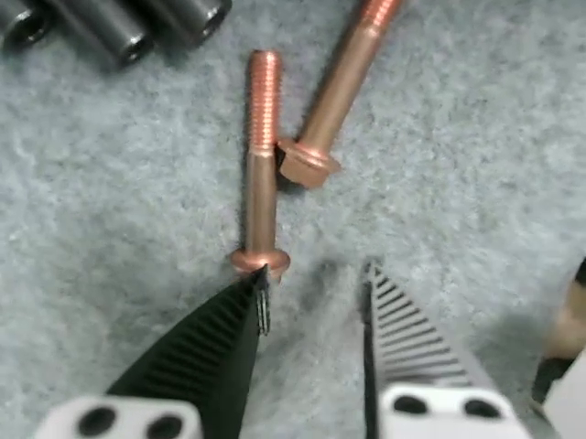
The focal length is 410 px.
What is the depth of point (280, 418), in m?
0.18
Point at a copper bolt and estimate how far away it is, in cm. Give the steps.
Pixel: (261, 175)
Edges: (259, 268), (280, 59)
Span in pixels = √((280 - 259)² + (268 - 59)²) = 210 px
Physical span ≈ 6.4 cm
Distance from the camera = focal length · physical span / span in pixels = 410 · 6.4 / 210 = 12.5 cm
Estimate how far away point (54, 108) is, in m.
0.13
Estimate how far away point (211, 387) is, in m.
0.08
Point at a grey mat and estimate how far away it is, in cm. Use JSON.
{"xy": [476, 165], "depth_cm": 13.3}
